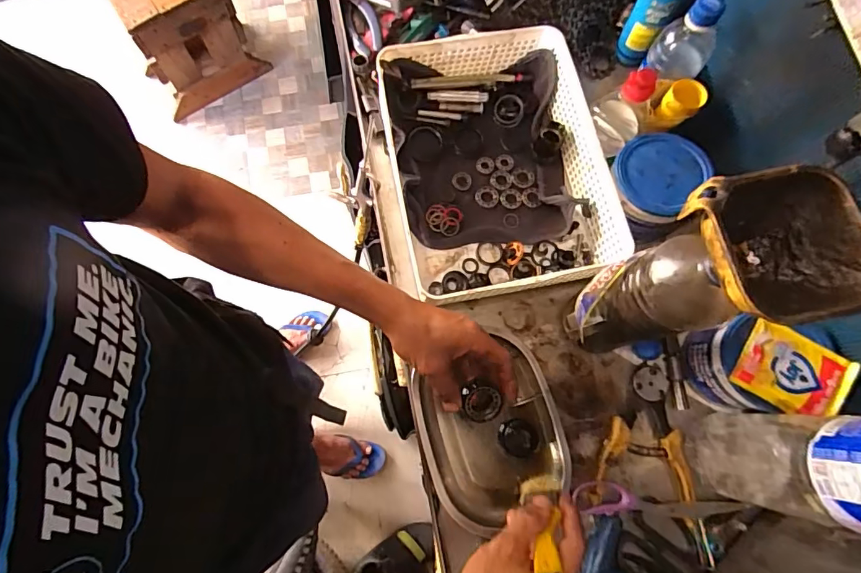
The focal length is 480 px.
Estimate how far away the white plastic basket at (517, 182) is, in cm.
60.4
